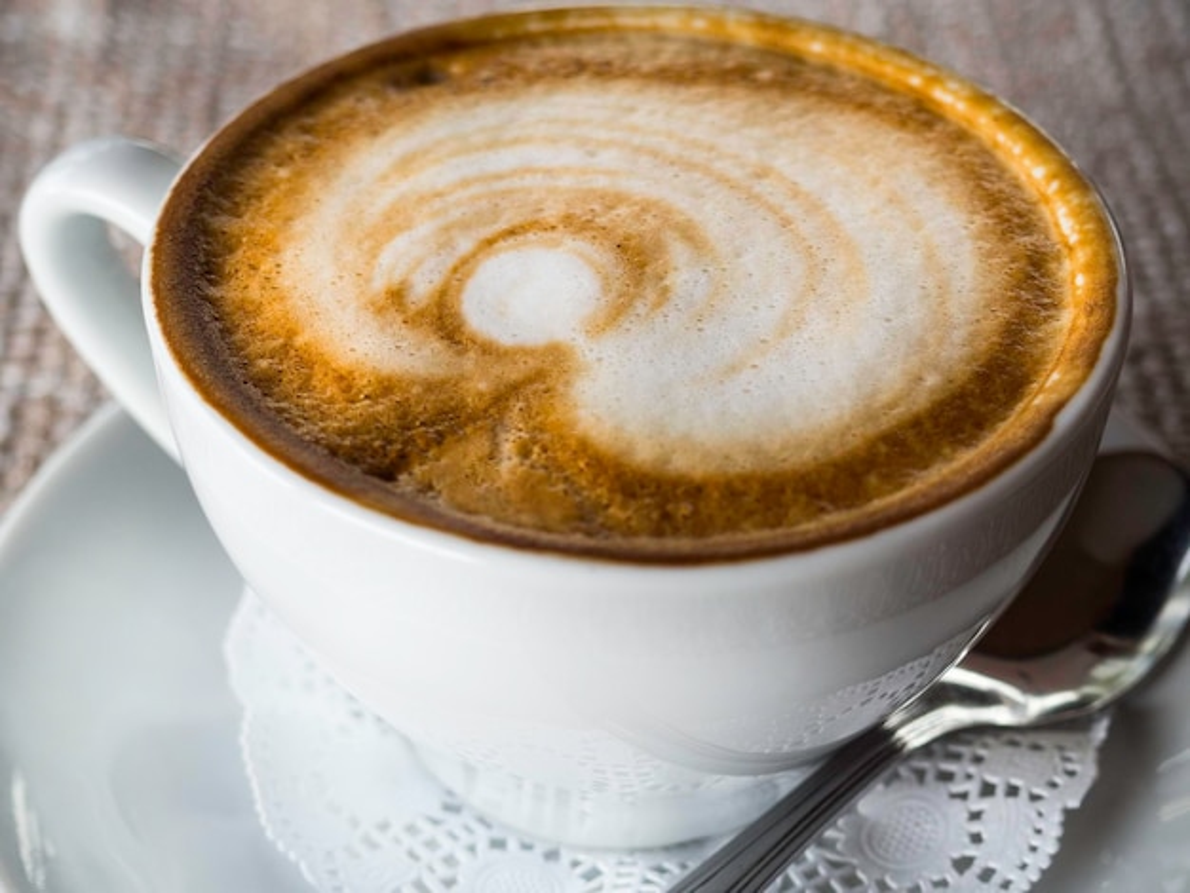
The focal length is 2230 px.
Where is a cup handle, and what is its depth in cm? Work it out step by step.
Pixel: (97, 263)
Endpoints: (82, 145), (173, 456)
Span in the image = sqrt((173 - 82)^2 + (456 - 145)^2) = 324 px
Physical span: about 3.4 cm
Depth = focal length * physical span / span in the image = 2230 * 3.4 / 324 = 23.4 cm
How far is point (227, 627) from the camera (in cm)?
24.2
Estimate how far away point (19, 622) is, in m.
0.233
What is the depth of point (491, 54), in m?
0.244
